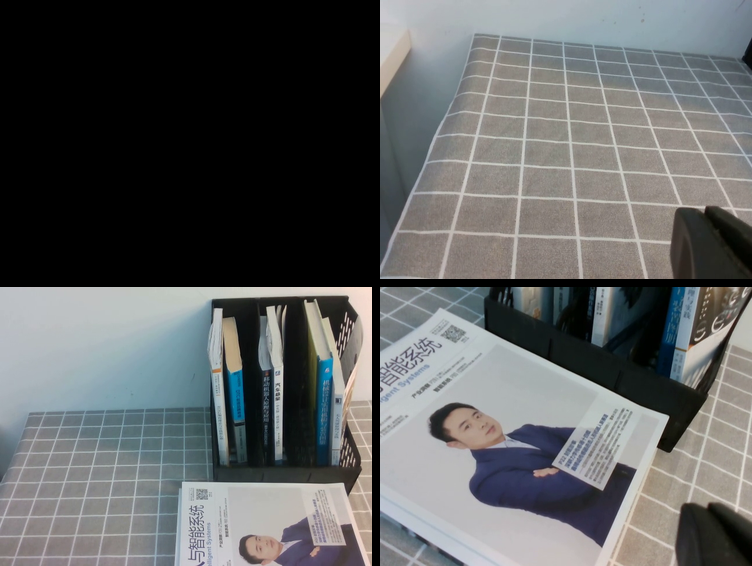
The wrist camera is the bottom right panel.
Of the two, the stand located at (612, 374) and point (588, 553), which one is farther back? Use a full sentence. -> Of the stand located at (612, 374) and point (588, 553), the one farther from the camera is the stand located at (612, 374).
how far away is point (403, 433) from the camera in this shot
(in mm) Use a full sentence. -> Seen from the camera, point (403, 433) lies at a depth of 308 mm.
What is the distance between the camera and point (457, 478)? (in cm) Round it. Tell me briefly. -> Along the camera's viewing axis, point (457, 478) is 29 cm out.
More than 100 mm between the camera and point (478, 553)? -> Yes
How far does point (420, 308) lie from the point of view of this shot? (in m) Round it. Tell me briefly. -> Point (420, 308) sits 0.47 m from the camera.
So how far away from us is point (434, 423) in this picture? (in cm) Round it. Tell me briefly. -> Point (434, 423) appears at a camera distance of 32 cm.
